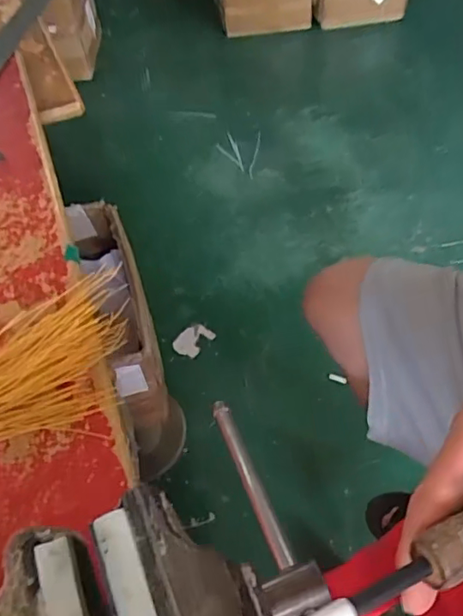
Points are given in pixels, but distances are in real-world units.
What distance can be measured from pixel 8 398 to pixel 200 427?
2.740 ft

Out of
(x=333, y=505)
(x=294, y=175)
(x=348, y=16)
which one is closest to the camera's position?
(x=333, y=505)

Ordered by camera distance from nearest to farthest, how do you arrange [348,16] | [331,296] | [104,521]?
[104,521]
[331,296]
[348,16]

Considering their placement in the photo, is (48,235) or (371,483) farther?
(371,483)

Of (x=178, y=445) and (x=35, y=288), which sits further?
(x=178, y=445)

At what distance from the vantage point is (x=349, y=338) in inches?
25.41

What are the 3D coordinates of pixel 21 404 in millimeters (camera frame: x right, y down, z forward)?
(-130, 62, 359)

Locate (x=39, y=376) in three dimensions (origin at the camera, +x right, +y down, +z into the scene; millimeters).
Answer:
(-119, 45, 362)

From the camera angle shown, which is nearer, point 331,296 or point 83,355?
point 83,355

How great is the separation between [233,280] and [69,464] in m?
1.124

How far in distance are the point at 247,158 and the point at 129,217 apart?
39.0 centimetres

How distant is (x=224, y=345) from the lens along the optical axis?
130.5 centimetres

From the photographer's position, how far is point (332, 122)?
177.9cm

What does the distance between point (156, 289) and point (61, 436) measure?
3.475 ft

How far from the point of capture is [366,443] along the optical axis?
109.8cm

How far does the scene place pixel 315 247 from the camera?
4.849ft

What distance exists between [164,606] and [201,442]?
1.000 meters

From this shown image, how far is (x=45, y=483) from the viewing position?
336 millimetres

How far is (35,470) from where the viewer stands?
1.122 feet

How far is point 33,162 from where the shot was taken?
0.517 m

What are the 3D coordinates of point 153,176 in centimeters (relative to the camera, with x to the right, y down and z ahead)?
(-21.9, -37.2, 169.3)

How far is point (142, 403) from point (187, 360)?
0.454m

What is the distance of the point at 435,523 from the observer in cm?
20.9
